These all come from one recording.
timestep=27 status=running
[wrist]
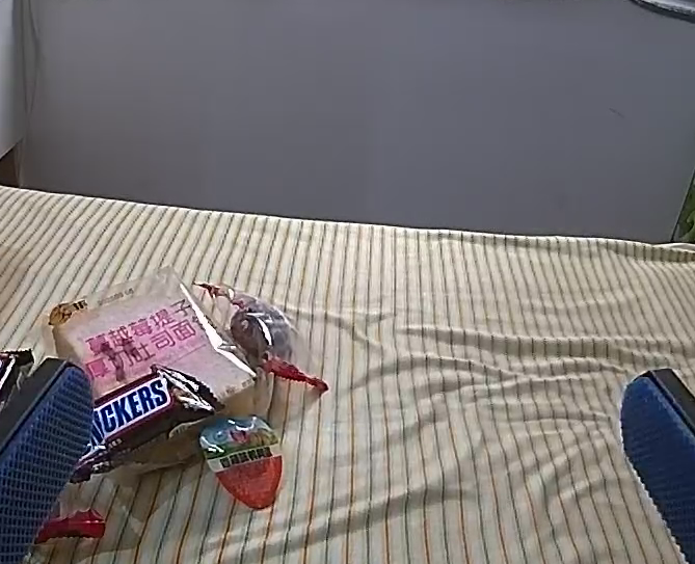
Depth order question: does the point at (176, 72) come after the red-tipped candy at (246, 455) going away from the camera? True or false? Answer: True
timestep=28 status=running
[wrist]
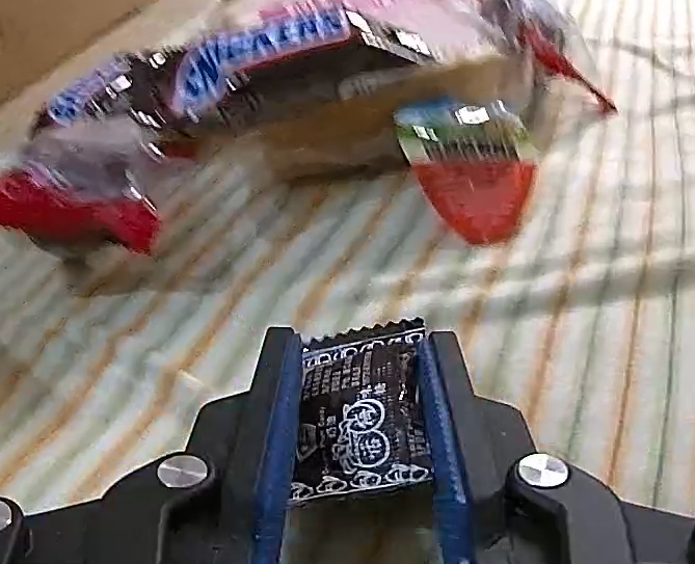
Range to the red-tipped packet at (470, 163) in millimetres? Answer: Around 167 mm
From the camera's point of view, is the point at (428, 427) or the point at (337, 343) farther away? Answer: The point at (337, 343)
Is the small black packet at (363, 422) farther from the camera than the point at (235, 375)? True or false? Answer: False
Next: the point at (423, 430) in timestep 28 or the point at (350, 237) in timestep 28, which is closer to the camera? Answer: The point at (423, 430) in timestep 28
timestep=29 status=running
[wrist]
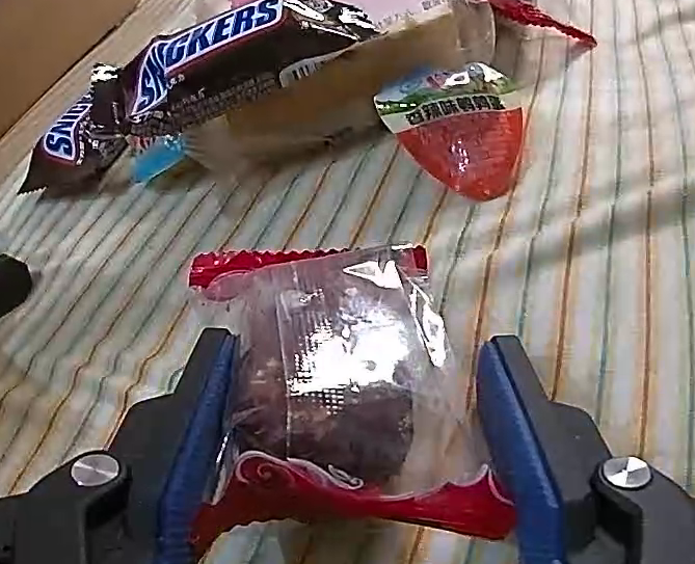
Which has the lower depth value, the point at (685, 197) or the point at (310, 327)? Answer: The point at (310, 327)
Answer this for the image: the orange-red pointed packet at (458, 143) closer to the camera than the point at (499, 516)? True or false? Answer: False
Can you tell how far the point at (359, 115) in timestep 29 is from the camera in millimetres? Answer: Around 185 mm
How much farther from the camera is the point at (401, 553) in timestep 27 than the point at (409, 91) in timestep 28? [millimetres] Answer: 101 mm
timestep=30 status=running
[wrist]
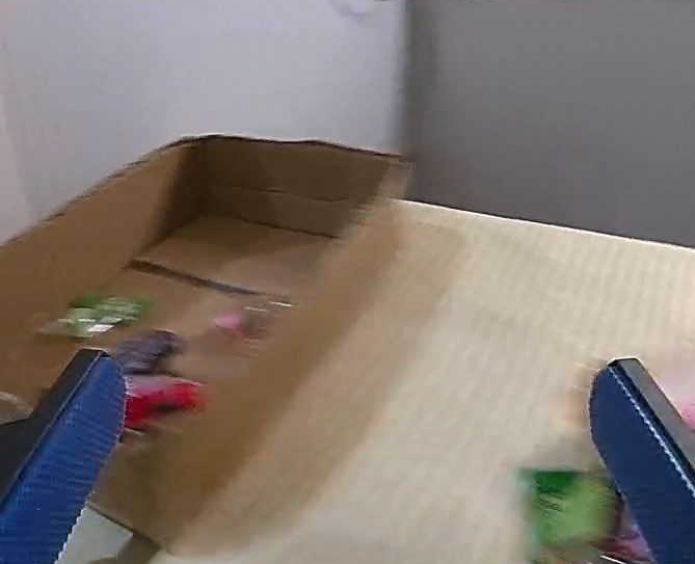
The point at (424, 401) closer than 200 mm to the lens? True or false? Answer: False
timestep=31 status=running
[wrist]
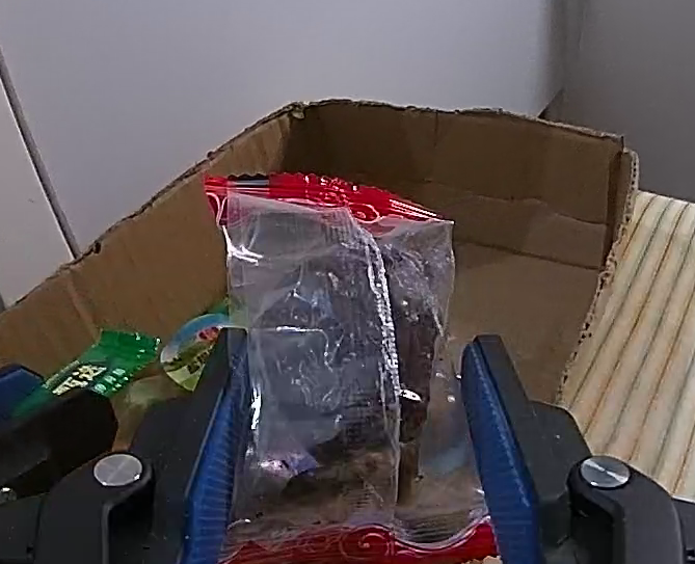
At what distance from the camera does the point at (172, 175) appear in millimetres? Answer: Around 287 mm
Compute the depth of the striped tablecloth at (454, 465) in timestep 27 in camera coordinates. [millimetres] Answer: Around 324 mm
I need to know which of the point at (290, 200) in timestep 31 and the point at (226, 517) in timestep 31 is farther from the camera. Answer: The point at (290, 200) in timestep 31
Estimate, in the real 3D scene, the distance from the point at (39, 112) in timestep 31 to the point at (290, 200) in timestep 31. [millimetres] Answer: Around 152 mm
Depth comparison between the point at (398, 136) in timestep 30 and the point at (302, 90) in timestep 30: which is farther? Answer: The point at (398, 136) in timestep 30
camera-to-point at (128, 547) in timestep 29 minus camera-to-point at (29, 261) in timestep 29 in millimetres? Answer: Around -128 mm
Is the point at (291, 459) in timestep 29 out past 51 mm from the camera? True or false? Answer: True
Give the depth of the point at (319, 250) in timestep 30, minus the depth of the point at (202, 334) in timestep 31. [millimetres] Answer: 165 mm
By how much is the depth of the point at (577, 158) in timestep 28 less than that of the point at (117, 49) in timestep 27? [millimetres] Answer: 647 mm
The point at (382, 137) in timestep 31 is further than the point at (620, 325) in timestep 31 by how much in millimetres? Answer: Around 52 mm
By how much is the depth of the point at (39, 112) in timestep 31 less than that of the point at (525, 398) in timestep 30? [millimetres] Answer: 70 mm
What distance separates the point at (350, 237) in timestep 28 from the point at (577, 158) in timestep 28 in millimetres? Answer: Around 79 mm
